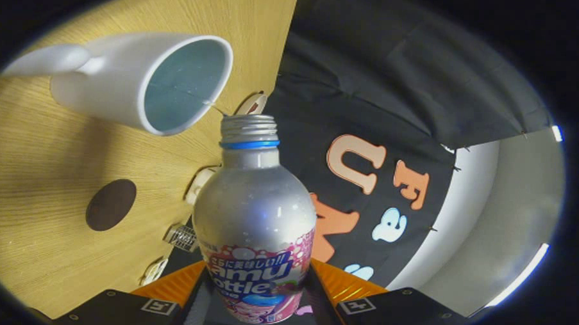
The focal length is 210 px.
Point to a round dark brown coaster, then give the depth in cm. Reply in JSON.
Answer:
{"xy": [111, 205], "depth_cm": 21.8}

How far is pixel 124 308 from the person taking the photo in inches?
1.76

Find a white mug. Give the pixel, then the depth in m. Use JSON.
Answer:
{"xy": [139, 79], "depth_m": 0.064}

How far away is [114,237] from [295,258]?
361mm

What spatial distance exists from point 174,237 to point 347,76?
92.0 centimetres

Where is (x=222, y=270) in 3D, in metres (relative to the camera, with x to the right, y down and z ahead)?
(-0.032, 0.062, 0.088)

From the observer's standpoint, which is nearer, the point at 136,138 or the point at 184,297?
the point at 184,297

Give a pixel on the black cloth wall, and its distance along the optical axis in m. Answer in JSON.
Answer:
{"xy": [383, 76], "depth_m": 0.725}

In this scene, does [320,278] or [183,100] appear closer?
[320,278]

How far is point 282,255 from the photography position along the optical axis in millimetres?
88

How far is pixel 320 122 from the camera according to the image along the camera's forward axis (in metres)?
0.872

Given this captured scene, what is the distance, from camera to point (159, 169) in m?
0.330

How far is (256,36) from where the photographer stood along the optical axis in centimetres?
35.1

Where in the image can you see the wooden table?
[30, 159]

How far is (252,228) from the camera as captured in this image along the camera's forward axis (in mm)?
82

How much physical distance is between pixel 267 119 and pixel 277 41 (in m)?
0.519

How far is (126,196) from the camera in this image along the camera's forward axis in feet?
0.831

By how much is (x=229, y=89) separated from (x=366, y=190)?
28.77 inches

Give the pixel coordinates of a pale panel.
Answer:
[485, 229]

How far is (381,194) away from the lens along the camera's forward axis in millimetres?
891

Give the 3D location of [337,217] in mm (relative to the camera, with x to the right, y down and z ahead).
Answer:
(212, 260, 854)

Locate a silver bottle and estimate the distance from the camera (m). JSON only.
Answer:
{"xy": [254, 204], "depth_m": 0.085}

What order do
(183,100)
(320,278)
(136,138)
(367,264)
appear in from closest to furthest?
(320,278)
(183,100)
(136,138)
(367,264)
